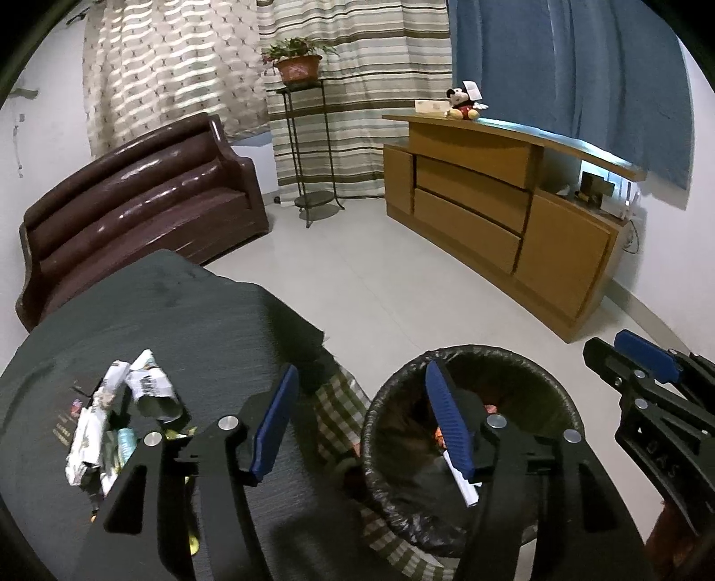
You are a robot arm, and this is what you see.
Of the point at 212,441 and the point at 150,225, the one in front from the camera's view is the point at 212,441.
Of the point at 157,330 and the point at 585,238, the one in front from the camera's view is the point at 157,330.
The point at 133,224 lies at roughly 1.29 meters from the camera.
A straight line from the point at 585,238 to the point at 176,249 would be 1.86 meters long.
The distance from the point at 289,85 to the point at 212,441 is 1.72 meters.
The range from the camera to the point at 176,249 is 1.29 meters.
